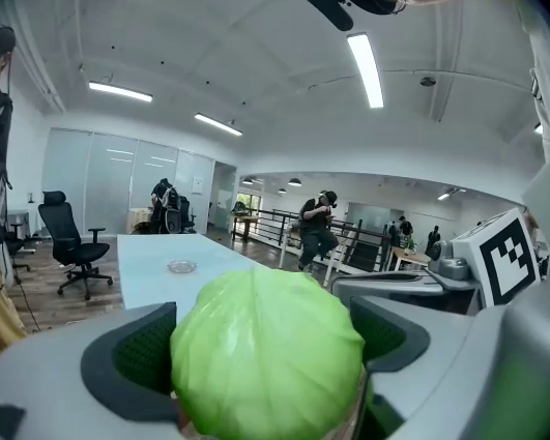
Operator: Compare the depth of the surface at <231, 90> and the surface at <206, 268>; which is closer to the camera?
Robot: Going with the surface at <206, 268>.
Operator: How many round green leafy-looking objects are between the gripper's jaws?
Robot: One
Operator: Would the surface at <324, 204> be farther from the viewpoint than the dish @ <181, 267>?
Robot: Yes.
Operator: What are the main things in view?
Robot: Gripper, green cabbage-like object, table, clear dish, office chair, people, black-and-white marker
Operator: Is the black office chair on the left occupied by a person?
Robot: No, it's empty
